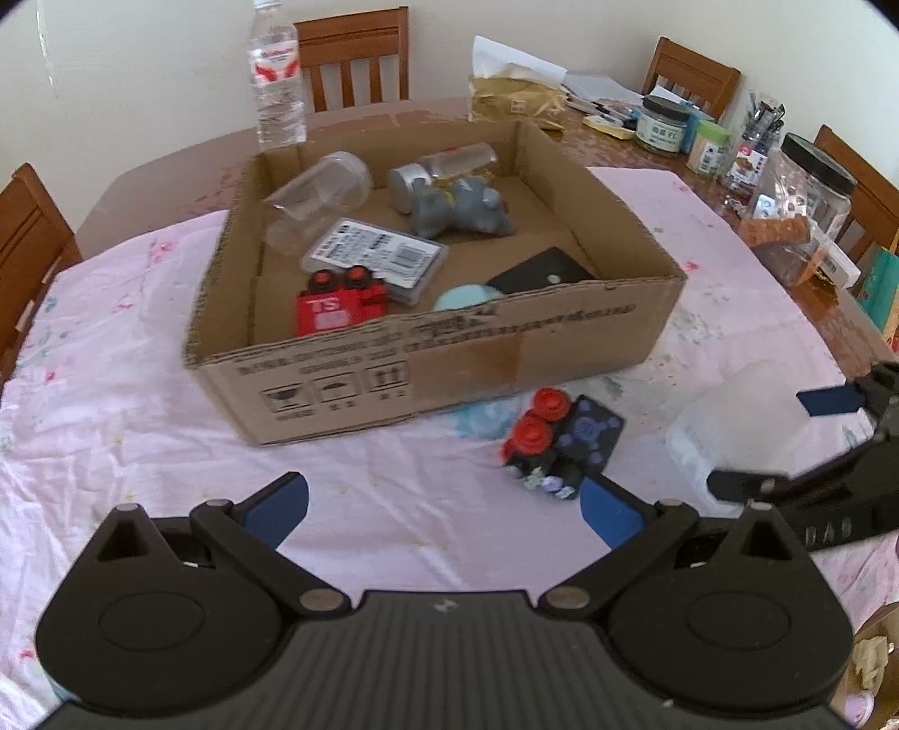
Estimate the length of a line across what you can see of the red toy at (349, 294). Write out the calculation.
Actual span ≈ 5.1 cm
Edges: (296, 305), (386, 288)
Apparent span = √((386 − 296)² + (305 − 288)²) = 92 px
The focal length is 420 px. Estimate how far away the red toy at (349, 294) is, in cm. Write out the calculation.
Distance = focal length × actual span ÷ apparent span = 420 × 5.1 ÷ 92 = 23.3 cm
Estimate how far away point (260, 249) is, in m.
0.290
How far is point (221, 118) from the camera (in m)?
0.942
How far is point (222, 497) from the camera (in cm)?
19.6
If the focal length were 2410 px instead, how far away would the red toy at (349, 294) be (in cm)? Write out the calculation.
Distance = focal length × actual span ÷ apparent span = 2410 × 5.1 ÷ 92 = 133.6 cm
